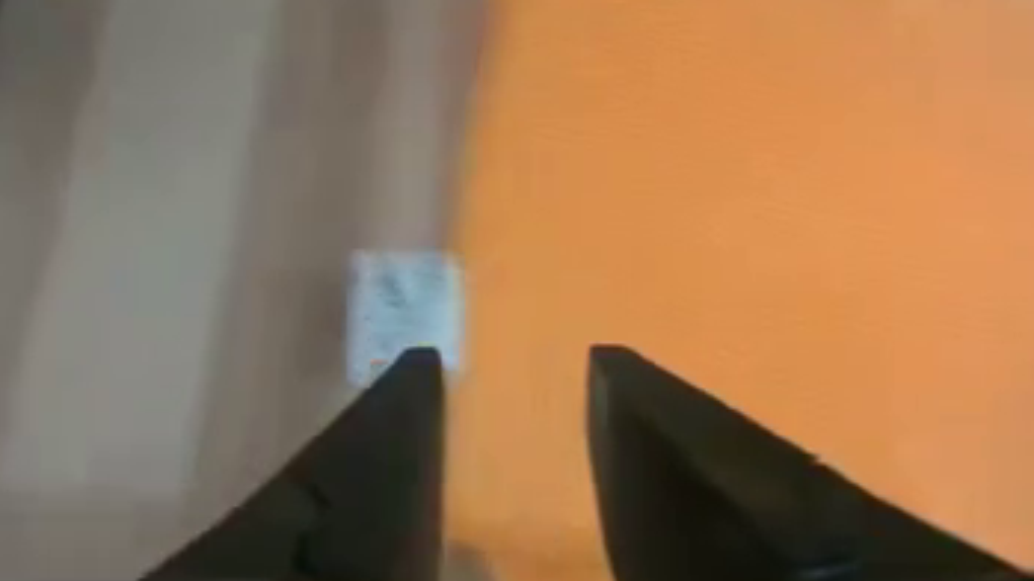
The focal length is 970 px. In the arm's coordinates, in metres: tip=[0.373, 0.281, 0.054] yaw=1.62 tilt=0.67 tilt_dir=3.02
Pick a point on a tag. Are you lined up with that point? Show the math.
Tag: at (410, 306)
Where the gripper would land if it went straight down: (427, 432)
Offset right in the picture ≈ -0.003 m
Offset up in the picture ≈ 0.023 m
Picture right, in the arm's axes = (cos(yaw), sin(yaw)) = (cos(1.62), sin(1.62)) = (-0.049, 0.999)
Picture up, in the arm's axes = (-sin(yaw), cos(yaw)) = (-0.999, -0.049)
Move = offset right × picture right + offset up × picture up = -0.003 × (-0.049, 0.999) + 0.023 × (-0.999, -0.049) = (-0.023, -0.004) m
New position = tip + move = (0.373, 0.281) + (-0.023, -0.004) = (0.350, 0.277) m
Distance to move = √((-0.023)² + (-0.004)²) = 0.023 m
Lined up (within 0.02 m)? 0.023 ≥ 0.02, so no
